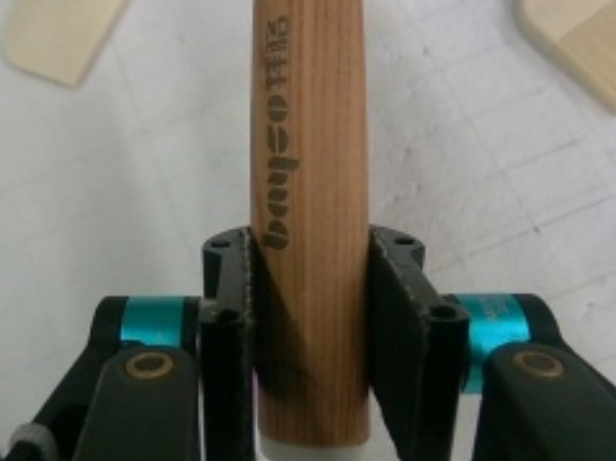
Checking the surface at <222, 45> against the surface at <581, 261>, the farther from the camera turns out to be the surface at <222, 45>.
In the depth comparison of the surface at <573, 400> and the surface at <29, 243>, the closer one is the surface at <573, 400>.
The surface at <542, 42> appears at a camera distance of 18.4 centimetres.
